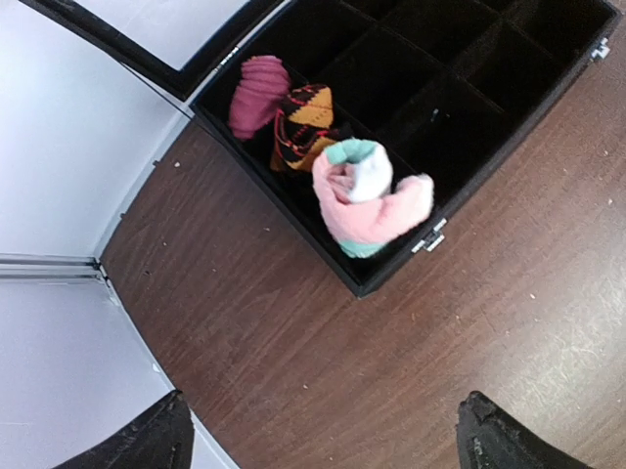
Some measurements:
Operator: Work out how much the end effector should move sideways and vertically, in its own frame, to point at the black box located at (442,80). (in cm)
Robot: The in-plane displacement from the gripper axis to the black box located at (442,80) amounts to 9.6 cm to the right and 11.2 cm up.
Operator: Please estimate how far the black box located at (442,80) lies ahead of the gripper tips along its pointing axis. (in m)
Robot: 0.207 m.
